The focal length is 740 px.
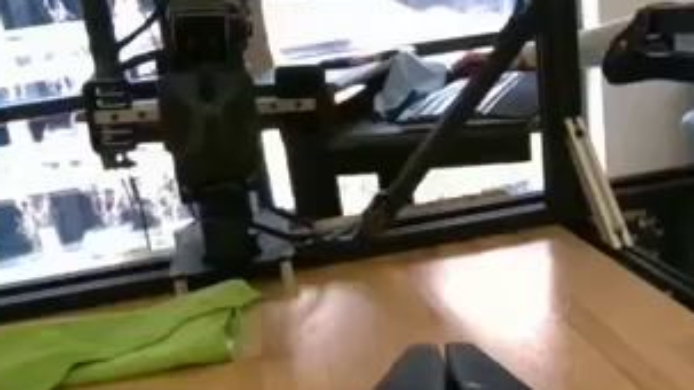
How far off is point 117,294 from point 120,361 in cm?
19.0

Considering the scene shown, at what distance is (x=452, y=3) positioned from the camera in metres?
3.067

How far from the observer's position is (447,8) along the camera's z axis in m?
3.069

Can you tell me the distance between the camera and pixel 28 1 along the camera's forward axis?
9.761ft

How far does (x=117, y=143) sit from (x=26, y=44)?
8.807 feet

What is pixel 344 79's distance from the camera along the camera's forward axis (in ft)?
4.674

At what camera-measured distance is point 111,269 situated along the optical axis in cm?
82.3

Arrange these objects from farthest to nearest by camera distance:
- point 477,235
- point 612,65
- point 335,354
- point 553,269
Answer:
1. point 612,65
2. point 477,235
3. point 553,269
4. point 335,354

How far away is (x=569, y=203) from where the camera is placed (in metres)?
0.809

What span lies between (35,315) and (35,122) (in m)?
2.477

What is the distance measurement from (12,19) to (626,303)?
293.6 centimetres

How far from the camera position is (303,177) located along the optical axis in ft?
3.840

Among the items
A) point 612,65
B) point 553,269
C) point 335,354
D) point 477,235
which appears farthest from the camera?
point 612,65

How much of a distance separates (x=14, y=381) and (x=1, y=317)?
20.7cm

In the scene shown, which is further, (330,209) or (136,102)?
(330,209)

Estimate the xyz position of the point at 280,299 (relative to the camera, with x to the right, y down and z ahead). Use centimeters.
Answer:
(-6.3, 10.0, 70.3)

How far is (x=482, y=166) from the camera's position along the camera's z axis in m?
1.059

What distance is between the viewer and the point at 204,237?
768mm

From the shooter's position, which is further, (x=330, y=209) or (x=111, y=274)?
(x=330, y=209)

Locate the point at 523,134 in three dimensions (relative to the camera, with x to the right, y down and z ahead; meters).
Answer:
(0.249, -0.084, 1.043)

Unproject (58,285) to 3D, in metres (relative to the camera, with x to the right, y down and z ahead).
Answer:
(-0.312, 0.099, 0.811)

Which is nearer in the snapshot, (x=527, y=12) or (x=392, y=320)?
(x=392, y=320)

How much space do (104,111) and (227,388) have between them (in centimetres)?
23.5
